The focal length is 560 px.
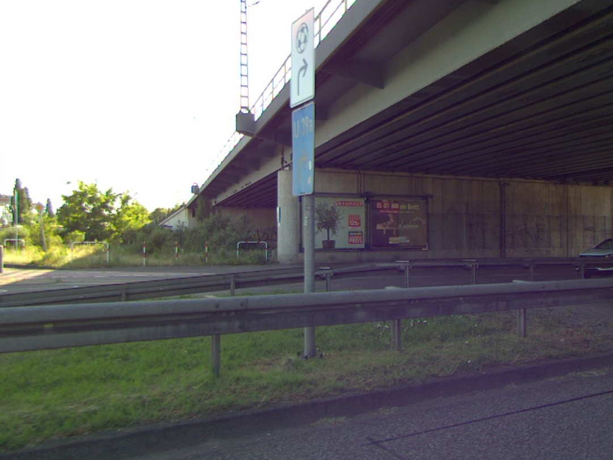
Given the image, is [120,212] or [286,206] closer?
[286,206]

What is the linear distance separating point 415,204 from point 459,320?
2317 cm

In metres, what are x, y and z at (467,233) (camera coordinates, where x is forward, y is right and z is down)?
(32.08, 9.43, 0.20)

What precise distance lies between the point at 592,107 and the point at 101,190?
45.0 metres

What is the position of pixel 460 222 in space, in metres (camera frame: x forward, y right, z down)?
(31.85, 8.92, -0.43)

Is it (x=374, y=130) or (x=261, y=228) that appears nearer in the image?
(x=374, y=130)

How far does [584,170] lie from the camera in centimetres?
3406

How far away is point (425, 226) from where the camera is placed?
101ft

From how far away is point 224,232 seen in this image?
3636 centimetres

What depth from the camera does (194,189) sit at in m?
68.4

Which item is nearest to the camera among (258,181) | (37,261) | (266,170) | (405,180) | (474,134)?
(474,134)

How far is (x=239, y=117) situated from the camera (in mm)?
27259

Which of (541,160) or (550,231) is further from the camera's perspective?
(550,231)

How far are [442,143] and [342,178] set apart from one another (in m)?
7.00

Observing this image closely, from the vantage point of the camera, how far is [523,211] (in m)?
33.7

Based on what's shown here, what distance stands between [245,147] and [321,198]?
296 inches

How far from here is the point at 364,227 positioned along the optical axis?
2945cm

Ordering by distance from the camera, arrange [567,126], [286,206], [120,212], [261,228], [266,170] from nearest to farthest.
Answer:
[567,126], [286,206], [266,170], [120,212], [261,228]

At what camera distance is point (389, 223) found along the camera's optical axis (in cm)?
2994

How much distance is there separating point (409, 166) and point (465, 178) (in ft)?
12.0

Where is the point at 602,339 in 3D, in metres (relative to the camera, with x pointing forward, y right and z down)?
(6.71, 3.67, 1.30)

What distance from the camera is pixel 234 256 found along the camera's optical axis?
88.6ft

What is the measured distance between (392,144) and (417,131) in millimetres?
2940
